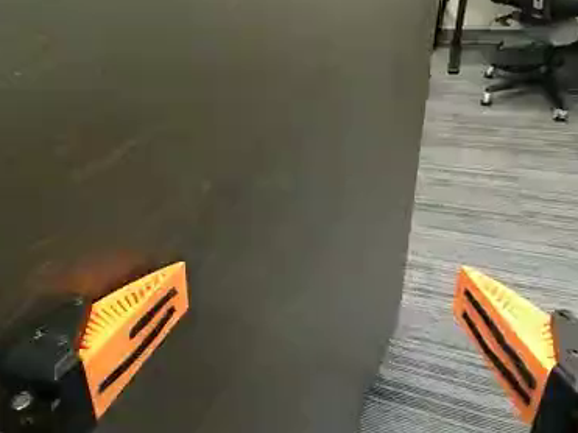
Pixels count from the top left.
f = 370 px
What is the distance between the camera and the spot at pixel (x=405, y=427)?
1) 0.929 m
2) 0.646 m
1
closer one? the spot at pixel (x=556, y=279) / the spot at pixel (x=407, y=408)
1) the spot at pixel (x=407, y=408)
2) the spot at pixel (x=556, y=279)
1
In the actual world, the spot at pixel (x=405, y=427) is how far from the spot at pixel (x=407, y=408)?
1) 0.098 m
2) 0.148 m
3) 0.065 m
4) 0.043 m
4
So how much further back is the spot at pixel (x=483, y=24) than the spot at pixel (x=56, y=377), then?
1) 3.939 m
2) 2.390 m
2
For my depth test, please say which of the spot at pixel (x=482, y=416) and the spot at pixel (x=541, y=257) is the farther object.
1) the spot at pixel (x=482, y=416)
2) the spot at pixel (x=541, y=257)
2
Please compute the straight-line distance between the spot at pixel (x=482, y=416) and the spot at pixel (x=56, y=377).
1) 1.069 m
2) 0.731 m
1
